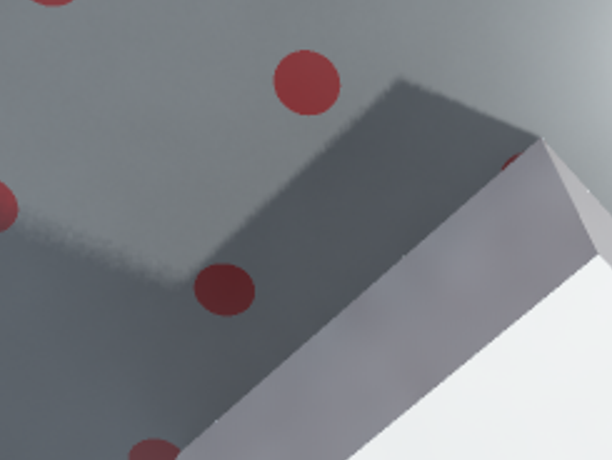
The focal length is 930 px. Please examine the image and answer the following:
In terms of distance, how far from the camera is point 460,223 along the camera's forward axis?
0.434ft

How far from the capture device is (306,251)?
14.2 cm

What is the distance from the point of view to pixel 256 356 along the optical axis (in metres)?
0.149

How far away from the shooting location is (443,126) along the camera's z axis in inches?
5.21

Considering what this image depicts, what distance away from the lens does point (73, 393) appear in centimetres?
15.4

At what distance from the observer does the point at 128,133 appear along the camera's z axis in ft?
0.448
